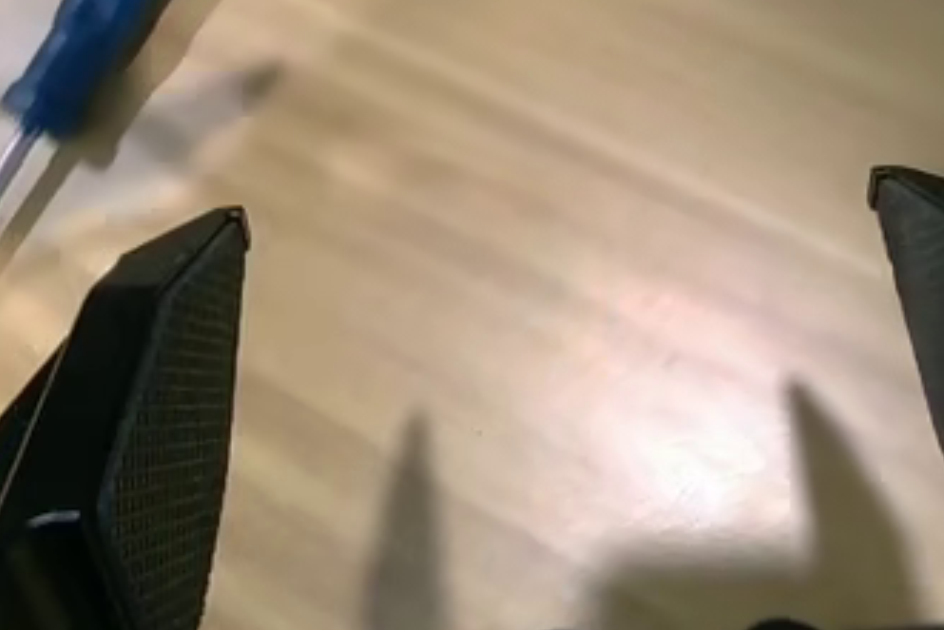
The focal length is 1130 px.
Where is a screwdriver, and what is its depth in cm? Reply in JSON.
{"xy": [106, 7], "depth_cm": 27.1}
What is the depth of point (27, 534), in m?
0.078
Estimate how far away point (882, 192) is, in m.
0.131
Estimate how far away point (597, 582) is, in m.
0.226
